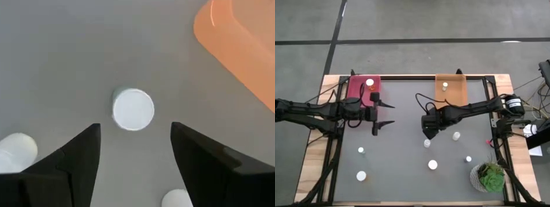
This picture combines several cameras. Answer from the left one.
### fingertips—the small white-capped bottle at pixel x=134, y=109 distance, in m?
0.021m

